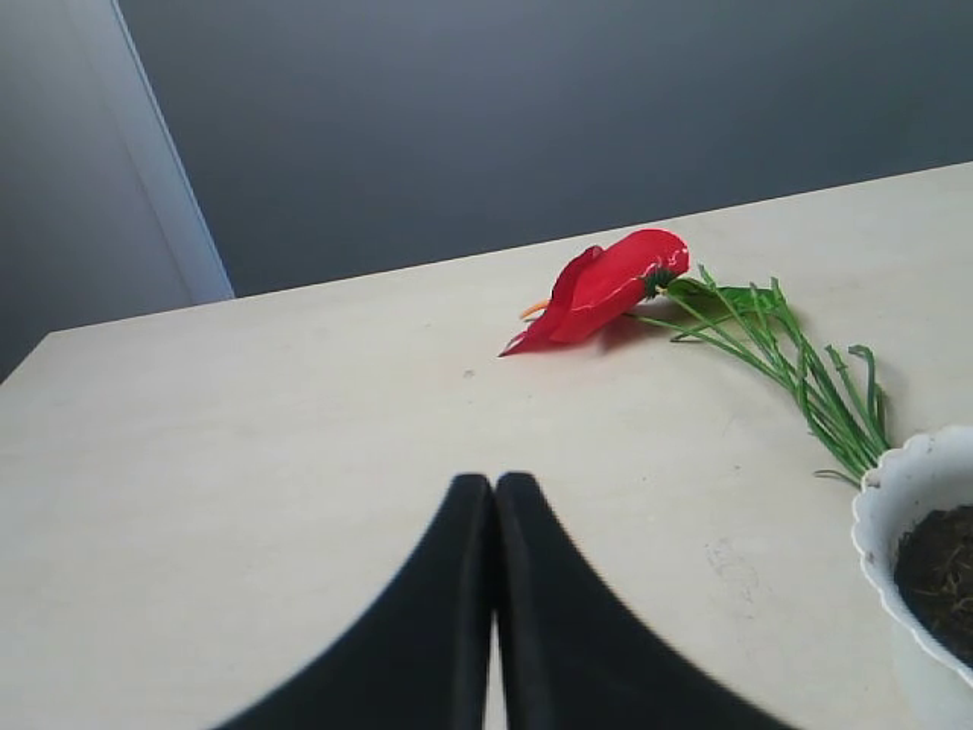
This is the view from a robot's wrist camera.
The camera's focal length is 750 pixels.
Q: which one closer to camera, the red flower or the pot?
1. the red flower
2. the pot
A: 2
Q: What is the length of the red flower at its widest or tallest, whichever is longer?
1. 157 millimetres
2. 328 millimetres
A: 1
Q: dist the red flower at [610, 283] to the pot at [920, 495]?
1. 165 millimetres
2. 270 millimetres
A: 2
